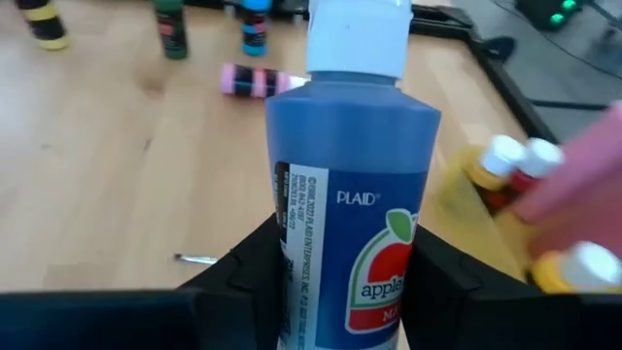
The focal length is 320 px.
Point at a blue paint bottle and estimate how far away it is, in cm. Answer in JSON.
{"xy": [355, 166], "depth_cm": 7.0}
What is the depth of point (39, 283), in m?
0.23
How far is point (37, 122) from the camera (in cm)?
31.2
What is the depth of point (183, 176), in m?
0.30
